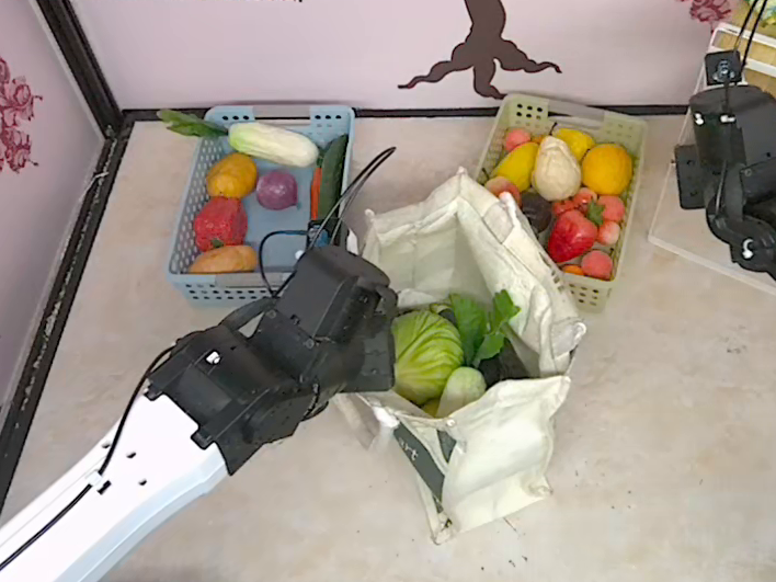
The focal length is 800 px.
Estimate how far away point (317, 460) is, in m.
0.898
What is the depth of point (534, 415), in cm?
75.0
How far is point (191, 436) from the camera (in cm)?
47.7
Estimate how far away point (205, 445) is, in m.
0.477
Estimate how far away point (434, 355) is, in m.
0.845
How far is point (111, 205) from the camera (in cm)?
112.7
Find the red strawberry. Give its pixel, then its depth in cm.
(572, 235), 103.7 cm
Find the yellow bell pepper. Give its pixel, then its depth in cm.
(235, 175), 108.2 cm
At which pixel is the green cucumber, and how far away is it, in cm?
(331, 169), 107.0 cm
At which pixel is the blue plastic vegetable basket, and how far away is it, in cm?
(260, 192), 109.4 cm
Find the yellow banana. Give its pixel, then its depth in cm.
(516, 166), 109.6 cm
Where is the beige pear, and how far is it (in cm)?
(557, 178), 105.1 cm
